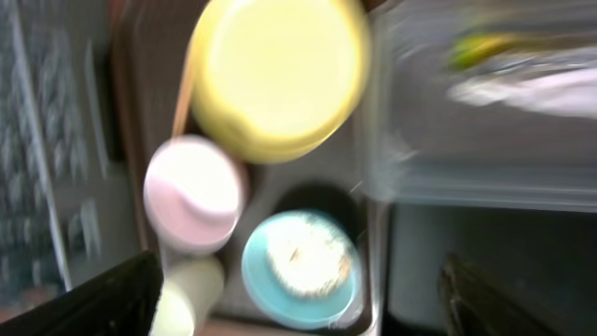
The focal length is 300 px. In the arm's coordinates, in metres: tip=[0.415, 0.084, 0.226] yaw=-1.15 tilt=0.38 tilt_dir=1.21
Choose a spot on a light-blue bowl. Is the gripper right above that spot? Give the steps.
Light-blue bowl: at (305, 314)
Where the gripper would land: (358, 165)
Error right in the image ≈ -0.048 m
Error up in the image ≈ -0.163 m
Image right, in the arm's axes = (cos(yaw), sin(yaw)) = (cos(-1.15), sin(-1.15)) = (0.408, -0.913)
Image up, in the arm's axes = (-sin(yaw), cos(yaw)) = (0.913, 0.408)
Move = error right * image right + error up * image up = -0.048 * (0.408, -0.913) + (-0.163) * (0.913, 0.408) = (-0.168, -0.023) m
Target = tip + move = (0.415, 0.084) + (-0.168, -0.023) = (0.247, 0.061) m
Length of the move = sqrt((-0.168)^2 + (-0.023)^2) = 0.170 m
Lined up (within 0.02 m)? 0.170 >= 0.02, so no
